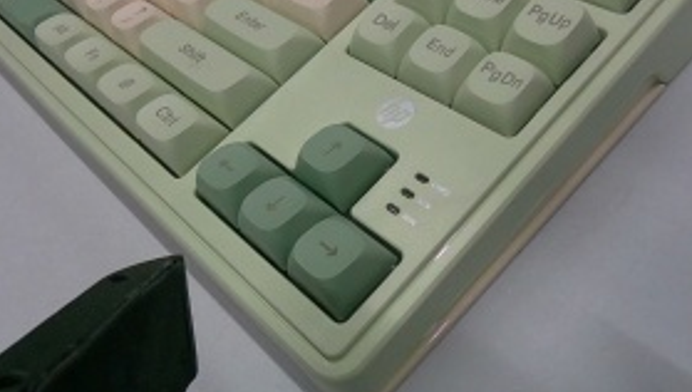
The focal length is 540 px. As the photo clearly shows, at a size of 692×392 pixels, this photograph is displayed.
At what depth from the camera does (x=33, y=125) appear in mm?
215

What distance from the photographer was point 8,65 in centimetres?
20.1

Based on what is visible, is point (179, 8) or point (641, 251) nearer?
point (641, 251)

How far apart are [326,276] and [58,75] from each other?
0.419 feet

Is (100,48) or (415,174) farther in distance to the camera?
(100,48)

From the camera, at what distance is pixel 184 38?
170 millimetres

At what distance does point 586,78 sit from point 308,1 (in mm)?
82

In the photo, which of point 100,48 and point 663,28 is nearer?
point 663,28

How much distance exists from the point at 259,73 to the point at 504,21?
0.068 m

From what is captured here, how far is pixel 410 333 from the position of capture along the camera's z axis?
113 mm

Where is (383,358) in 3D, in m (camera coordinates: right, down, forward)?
(0.008, 0.034, 0.109)

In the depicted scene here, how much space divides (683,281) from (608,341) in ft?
0.078

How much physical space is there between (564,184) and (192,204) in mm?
95

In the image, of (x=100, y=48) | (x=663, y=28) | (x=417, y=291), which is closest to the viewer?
(x=417, y=291)

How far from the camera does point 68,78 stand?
185mm

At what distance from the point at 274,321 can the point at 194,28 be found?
106mm

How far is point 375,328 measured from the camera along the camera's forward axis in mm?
108

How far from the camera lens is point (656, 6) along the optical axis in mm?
131

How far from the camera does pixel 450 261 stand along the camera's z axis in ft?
0.367

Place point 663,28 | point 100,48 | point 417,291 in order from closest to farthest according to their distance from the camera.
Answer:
point 417,291
point 663,28
point 100,48

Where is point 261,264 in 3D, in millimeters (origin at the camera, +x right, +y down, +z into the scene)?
(-19, 16, 123)

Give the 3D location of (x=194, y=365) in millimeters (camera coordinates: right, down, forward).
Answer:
(-25, 29, 92)

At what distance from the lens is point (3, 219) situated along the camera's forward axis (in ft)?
0.620
